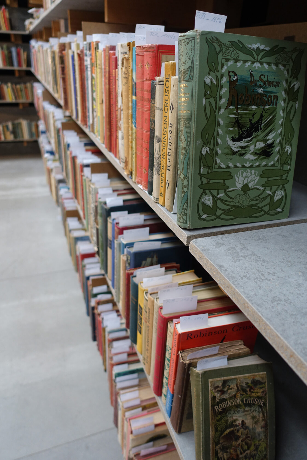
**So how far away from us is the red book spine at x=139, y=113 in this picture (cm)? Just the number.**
67.2

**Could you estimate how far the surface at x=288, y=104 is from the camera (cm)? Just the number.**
55.5

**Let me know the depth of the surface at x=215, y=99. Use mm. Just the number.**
509

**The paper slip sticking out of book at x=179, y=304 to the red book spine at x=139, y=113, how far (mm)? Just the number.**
306

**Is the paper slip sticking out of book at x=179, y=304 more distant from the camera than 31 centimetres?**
Yep

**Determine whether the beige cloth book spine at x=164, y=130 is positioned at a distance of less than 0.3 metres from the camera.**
Nope

